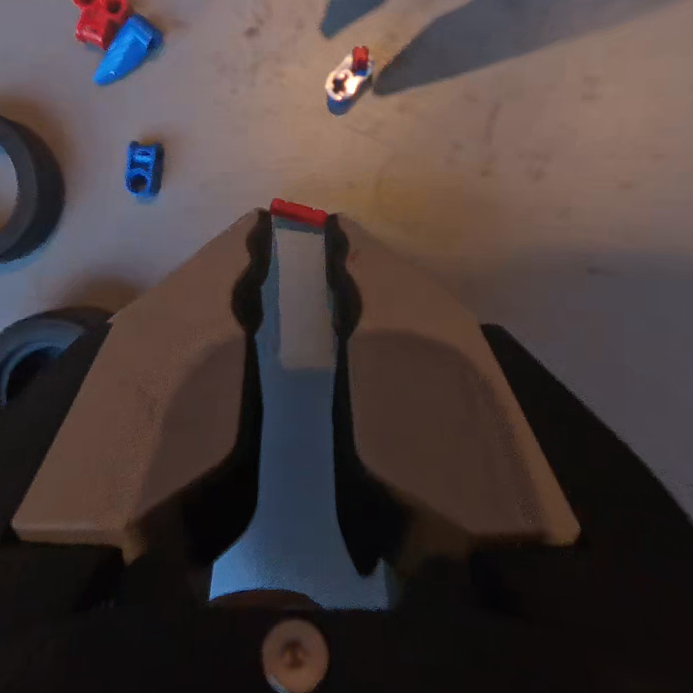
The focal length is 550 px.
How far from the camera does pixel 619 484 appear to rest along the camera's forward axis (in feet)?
0.25

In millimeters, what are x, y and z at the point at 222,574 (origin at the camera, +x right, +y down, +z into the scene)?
(-38, 65, 173)

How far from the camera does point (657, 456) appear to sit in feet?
0.55

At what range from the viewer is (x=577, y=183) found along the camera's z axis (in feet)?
0.51

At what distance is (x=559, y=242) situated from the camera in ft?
0.52

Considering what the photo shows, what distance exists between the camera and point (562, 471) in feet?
0.25

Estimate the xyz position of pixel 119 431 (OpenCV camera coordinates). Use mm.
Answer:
(-32, 11, 76)

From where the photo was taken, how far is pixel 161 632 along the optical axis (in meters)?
0.05

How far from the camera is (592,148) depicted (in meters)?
0.15

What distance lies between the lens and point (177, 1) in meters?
0.14

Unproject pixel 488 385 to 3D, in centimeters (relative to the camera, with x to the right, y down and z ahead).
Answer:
(2.1, 0.5, 8.7)

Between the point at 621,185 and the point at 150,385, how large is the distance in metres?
0.14

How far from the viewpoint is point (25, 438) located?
7.4cm
